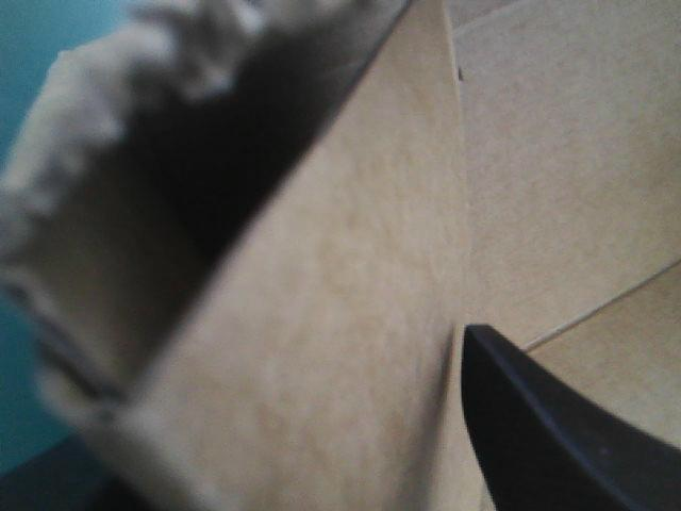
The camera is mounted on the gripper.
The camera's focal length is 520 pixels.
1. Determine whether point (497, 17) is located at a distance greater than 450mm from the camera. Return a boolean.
false
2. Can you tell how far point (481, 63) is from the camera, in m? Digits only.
0.222
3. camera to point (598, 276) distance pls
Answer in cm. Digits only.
24.7
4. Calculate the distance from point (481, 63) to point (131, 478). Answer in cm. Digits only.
20.2
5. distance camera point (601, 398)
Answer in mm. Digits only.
253
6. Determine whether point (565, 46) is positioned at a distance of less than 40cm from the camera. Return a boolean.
true
